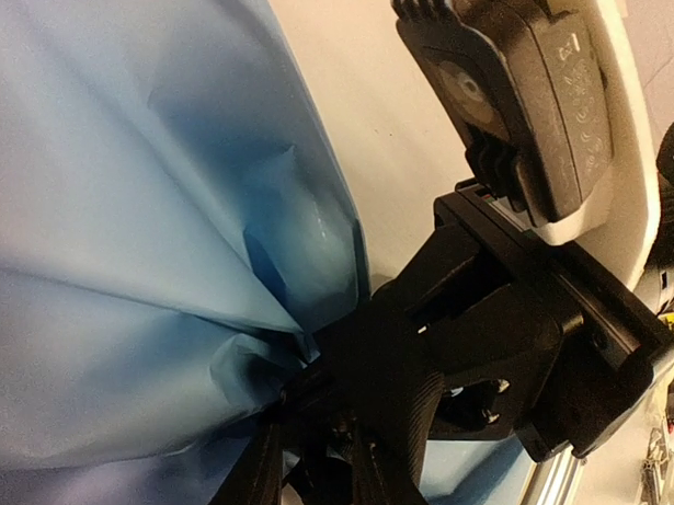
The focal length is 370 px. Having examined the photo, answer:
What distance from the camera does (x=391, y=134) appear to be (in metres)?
0.253

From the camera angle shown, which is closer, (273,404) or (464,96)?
(464,96)

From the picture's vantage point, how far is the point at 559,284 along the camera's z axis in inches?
3.54

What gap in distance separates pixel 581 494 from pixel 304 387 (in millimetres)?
441

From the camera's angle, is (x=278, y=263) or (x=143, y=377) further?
(x=278, y=263)

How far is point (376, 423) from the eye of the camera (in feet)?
0.280

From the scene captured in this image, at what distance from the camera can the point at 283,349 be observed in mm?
118

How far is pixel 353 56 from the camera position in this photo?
251 millimetres

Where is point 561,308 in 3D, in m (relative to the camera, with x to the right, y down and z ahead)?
(0.057, 0.014, 0.083)

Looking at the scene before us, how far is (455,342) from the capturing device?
9.2 cm

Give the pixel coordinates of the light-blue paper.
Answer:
(124, 213)

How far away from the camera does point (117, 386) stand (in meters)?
0.075

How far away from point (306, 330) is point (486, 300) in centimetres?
5.9

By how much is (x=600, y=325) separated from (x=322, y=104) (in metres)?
0.199

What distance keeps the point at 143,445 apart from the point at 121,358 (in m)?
0.024

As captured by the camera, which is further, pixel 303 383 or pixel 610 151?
pixel 303 383

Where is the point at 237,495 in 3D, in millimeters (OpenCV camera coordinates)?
(-19, 47, 60)

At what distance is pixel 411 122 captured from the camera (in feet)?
0.882
